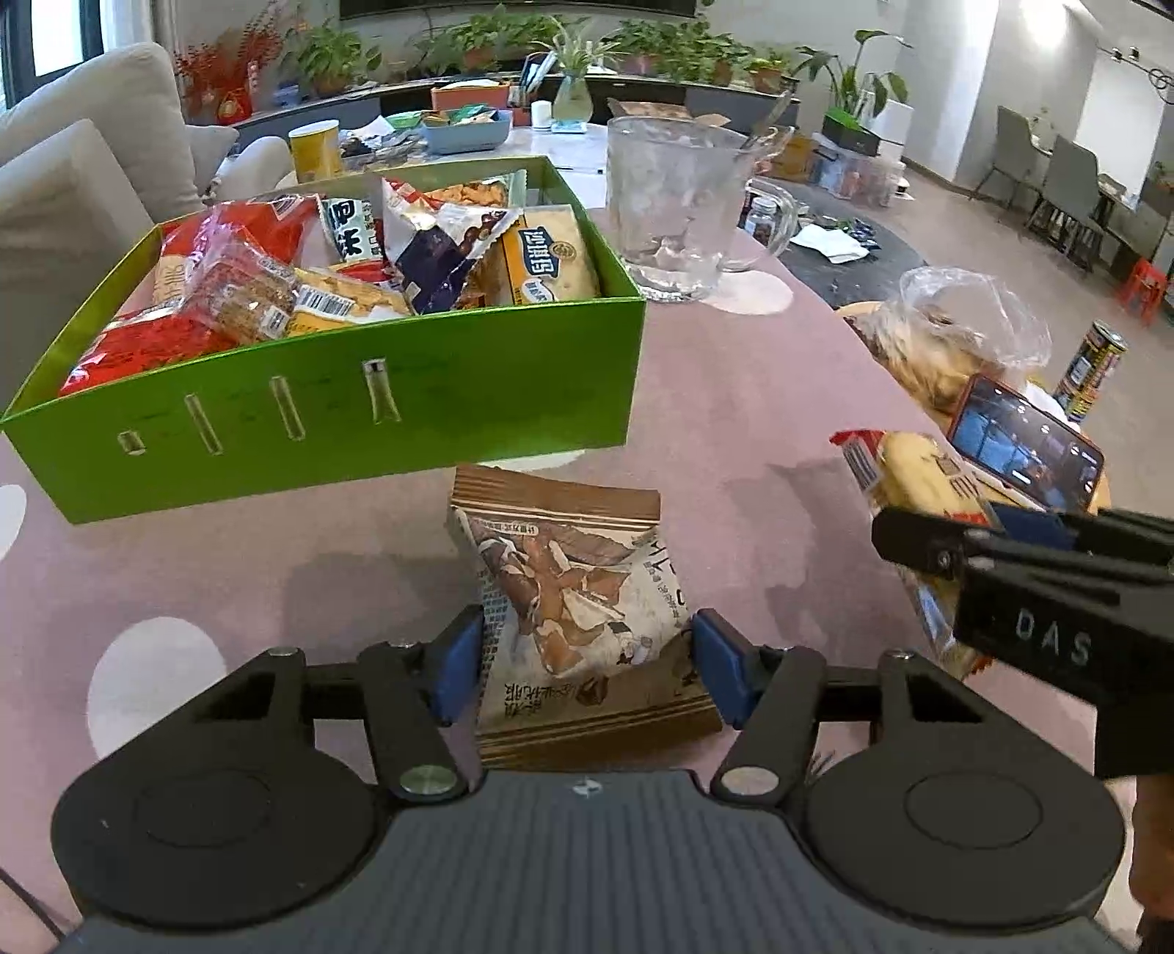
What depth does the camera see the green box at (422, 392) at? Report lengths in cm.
18.6
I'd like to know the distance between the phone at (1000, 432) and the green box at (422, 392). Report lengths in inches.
17.6
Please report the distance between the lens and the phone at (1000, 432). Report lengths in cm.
36.8
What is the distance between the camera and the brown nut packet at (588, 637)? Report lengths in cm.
13.3
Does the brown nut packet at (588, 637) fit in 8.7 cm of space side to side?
Yep.
